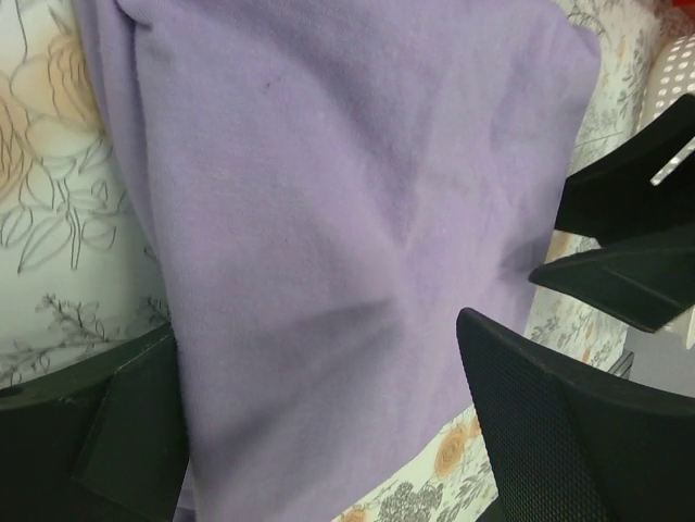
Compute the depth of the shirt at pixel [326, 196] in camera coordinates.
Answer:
14.3 centimeters
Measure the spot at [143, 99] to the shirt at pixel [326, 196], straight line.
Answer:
6.0 centimeters
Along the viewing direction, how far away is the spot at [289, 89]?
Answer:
13.2 centimeters
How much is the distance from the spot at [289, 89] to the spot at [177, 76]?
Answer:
3.4 centimeters
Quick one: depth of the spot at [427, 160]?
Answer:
17.7 centimeters
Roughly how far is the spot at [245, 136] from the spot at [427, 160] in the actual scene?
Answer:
8.5 centimeters
